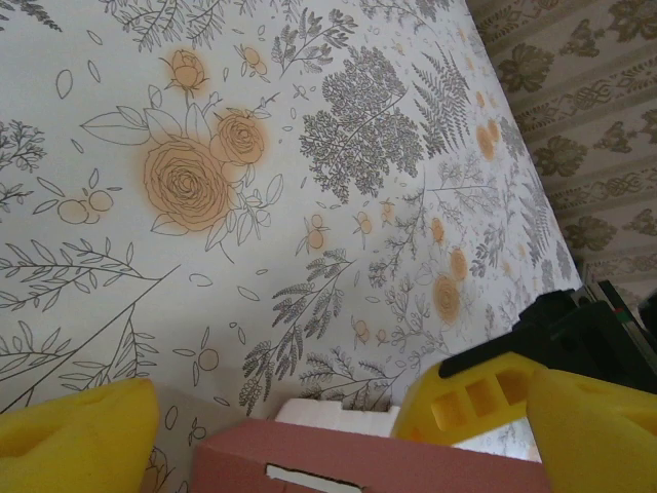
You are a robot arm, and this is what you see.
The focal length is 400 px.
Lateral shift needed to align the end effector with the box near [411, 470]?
My estimate is 2 cm to the right.
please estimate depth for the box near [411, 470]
That's 11 cm.
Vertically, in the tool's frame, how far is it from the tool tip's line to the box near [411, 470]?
Move 3 cm down.
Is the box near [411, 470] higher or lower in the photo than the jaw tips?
In the photo, the box near [411, 470] appears lower than the jaw tips.
